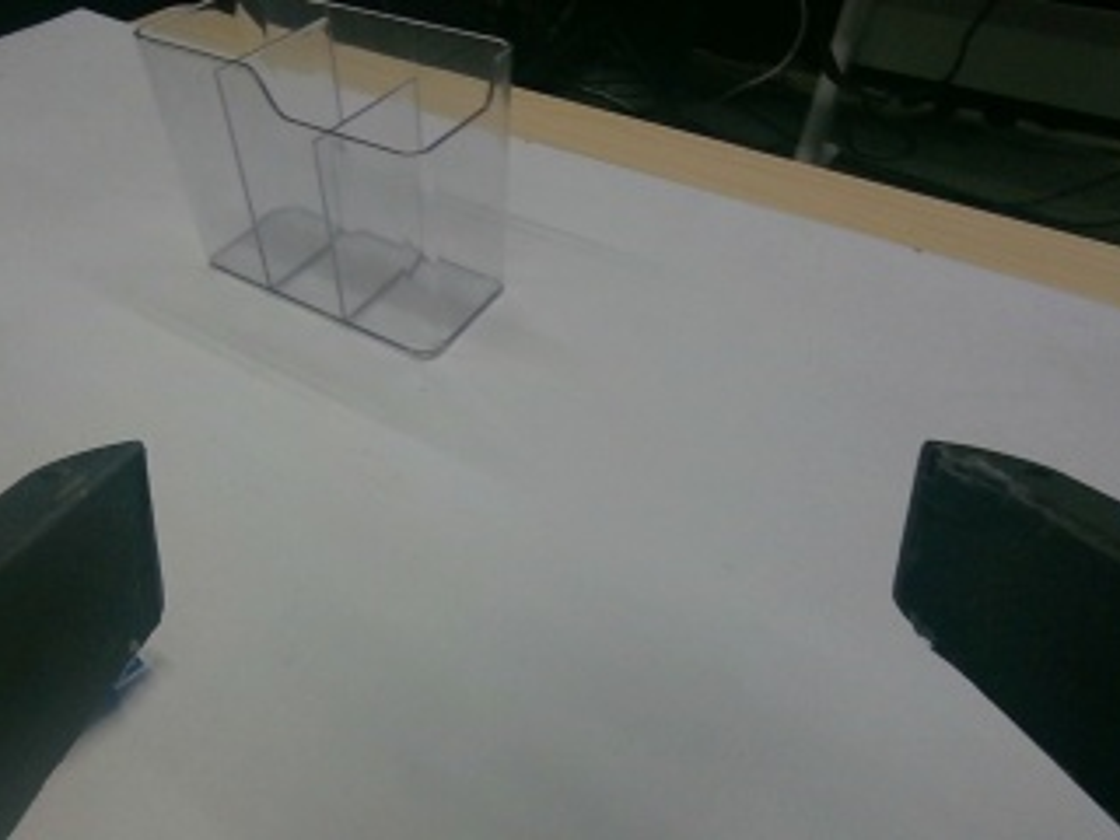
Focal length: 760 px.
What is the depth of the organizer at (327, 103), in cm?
30.8
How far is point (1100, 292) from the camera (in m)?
0.348
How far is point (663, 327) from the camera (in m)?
0.306
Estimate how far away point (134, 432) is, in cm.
27.3
